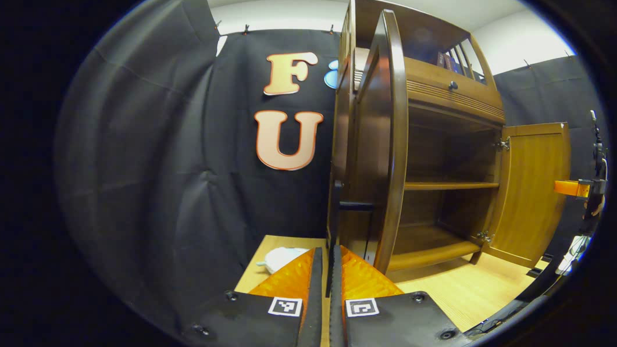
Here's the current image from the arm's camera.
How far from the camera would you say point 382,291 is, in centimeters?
6.9 centimeters
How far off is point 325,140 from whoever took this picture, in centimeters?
87.2 centimeters
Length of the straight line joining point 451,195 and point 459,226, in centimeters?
17.9 centimeters
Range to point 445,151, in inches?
26.8 inches
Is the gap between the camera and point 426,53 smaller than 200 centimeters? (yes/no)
yes
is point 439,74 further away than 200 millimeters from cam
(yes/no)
yes
